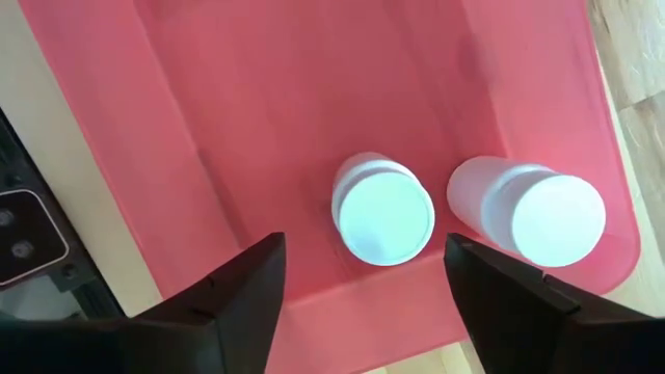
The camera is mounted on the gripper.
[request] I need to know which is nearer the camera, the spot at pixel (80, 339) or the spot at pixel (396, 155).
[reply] The spot at pixel (80, 339).
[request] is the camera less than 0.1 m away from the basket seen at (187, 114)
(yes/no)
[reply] No.
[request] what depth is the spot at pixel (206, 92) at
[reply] 0.190 m.
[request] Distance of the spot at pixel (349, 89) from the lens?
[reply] 0.190 m.
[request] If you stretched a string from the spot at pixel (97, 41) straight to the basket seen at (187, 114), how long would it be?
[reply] 0.062 m.
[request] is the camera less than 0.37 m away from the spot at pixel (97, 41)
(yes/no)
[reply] Yes.
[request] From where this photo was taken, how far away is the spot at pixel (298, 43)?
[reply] 0.186 m.
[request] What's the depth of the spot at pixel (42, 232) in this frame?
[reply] 0.180 m.
